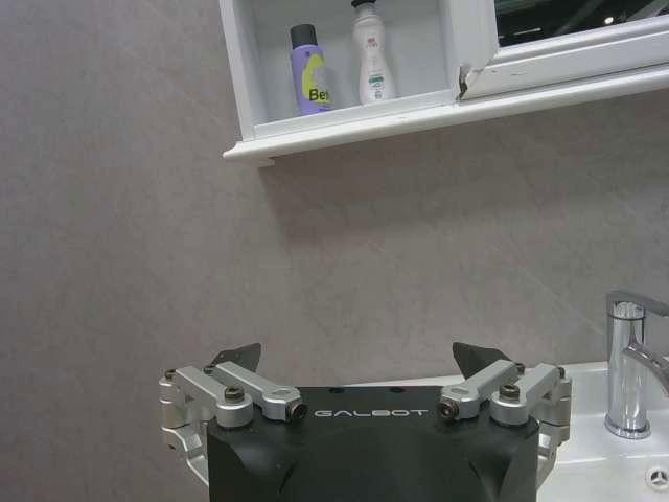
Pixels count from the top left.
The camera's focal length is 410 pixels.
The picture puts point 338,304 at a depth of 64.9 centimeters.
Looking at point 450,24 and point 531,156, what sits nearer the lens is point 450,24.
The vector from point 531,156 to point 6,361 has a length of 96.7 centimeters.
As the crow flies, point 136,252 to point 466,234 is 53.7 centimeters.
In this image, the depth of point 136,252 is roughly 68.7 centimeters.
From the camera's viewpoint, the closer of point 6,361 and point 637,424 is point 637,424.
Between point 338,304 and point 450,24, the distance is 41.1 centimeters.
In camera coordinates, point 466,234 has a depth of 60.6 centimeters.
